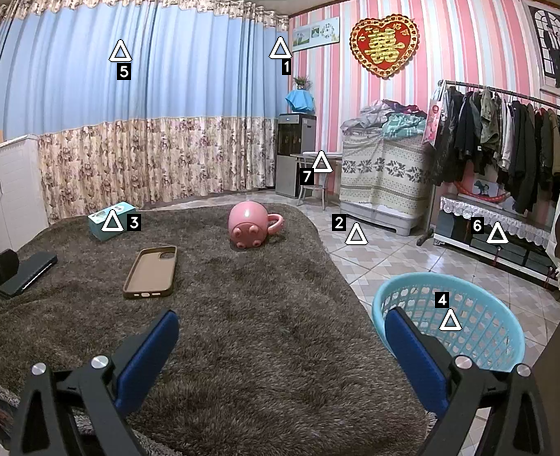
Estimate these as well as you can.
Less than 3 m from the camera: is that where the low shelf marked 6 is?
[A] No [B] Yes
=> B
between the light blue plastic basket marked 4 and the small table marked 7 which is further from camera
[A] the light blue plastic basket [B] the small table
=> B
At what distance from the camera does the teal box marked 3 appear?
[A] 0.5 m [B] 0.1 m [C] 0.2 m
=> A
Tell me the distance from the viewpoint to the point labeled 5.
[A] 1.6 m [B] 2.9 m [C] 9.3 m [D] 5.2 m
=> A
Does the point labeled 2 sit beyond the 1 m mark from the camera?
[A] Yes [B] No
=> A
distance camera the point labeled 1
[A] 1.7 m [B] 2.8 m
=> B
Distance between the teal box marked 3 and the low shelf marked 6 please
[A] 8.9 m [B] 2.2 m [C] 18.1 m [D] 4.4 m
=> B
